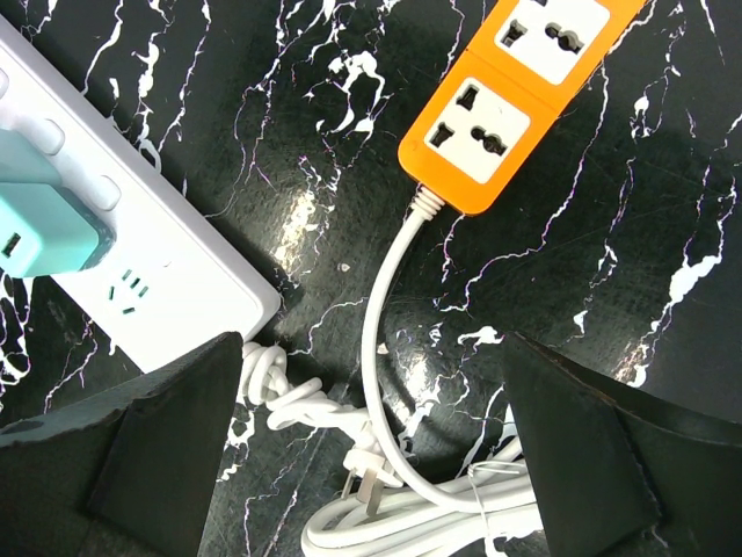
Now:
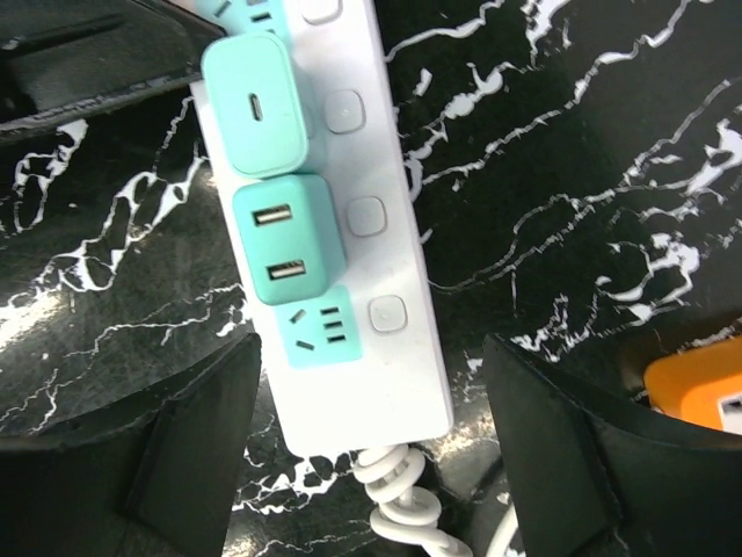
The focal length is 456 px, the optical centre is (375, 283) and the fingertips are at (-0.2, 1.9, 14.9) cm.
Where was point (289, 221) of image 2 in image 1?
out of view
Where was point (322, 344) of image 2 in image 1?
[137, 301]
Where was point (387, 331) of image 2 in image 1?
[168, 262]
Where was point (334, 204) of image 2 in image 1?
[77, 200]
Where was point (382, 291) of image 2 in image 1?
[147, 237]
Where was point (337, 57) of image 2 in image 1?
[25, 110]
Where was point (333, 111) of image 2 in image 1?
[43, 142]
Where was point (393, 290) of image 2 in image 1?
[152, 231]
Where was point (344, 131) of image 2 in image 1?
[57, 148]
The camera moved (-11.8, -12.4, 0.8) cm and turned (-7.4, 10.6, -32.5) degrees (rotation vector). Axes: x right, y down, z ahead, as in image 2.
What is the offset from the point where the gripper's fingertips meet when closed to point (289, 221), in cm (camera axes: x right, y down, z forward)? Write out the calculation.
Same point in image 1: out of view, so can't triangulate
Depth by eye ≈ 14.2 cm
Right of the camera = (x - centre x) * depth / focal length = (289 - 375) * 14.2 / 456 = -2.7 cm
Down from the camera = (y - centre y) * depth / focal length = (221 - 283) * 14.2 / 456 = -1.9 cm
From the fingertips = (right, down, depth) - fingertips = (-2.7, -1.9, 14.2) - (-0.2, 1.9, 14.9) = (-2.5, -3.8, -0.7) cm
Between the fingers? no
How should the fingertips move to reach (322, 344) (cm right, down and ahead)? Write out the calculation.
Same point in image 1: (137, 301)
Lens distortion: small
Without the rotation = (137, 301) rotated by (7.4, -10.6, 32.5) degrees = (65, 67)
Disparity in y = 67 - 344 = -277 px
Pixels from centre = 67 - 283 = -216 px
Depth = (focal length * move down - pixels from centre * move ahead) / disparity = (456 * (-12.4) - (-216) * 0.8) / (-277) = (-5654.4 - (-172.8)) / (-277) = -5481.6 / (-277) = 19.8 cm
Right of the camera = (x - centre x) * depth / focal length = (322 - 375) * 19.8 / 456 = -2.3 cm
Down from the camera = (y - centre y) * depth / focal length = (344 - 283) * 19.8 / 456 = 2.6 cm
From the fingertips = (right, down, depth) - fingertips = (-2.3, 2.6, 19.8) - (-0.2, 1.9, 14.9) = (-2.1, 0.7, 4.9) cm
Between the fingers? no
